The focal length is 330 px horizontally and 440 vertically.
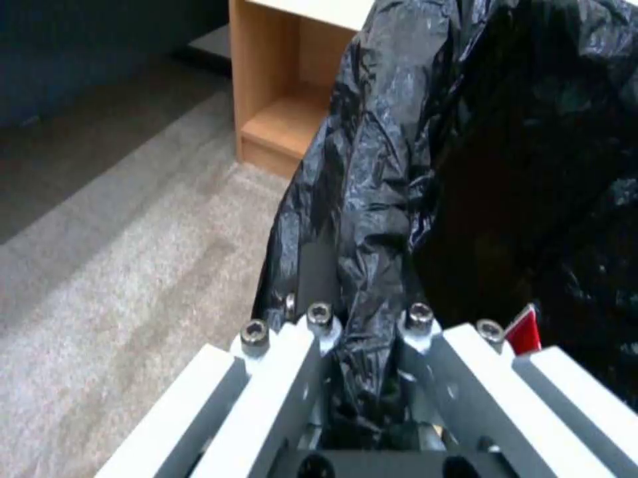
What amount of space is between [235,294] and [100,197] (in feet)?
1.147

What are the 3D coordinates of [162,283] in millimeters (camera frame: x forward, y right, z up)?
(543, -264, -58)

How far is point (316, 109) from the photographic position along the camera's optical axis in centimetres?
84.6

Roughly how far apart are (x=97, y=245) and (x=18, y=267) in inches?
4.41

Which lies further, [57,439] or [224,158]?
[224,158]

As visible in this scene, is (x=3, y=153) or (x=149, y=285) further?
(x=3, y=153)

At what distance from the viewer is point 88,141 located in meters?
0.769

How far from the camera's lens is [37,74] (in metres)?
0.441

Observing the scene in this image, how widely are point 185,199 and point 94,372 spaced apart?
31.4 centimetres

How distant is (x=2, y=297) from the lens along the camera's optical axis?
49.3cm

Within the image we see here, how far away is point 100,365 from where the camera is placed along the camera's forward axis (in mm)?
447

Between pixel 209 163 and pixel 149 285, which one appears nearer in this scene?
pixel 149 285

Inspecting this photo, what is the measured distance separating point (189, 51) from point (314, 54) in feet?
1.590

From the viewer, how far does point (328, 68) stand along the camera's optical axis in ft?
2.973

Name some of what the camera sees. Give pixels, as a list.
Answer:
- trash bin (425,172)

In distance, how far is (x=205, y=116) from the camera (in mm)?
905

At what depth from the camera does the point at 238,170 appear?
765 mm

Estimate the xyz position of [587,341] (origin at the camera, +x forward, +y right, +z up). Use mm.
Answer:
(212, 177, -52)
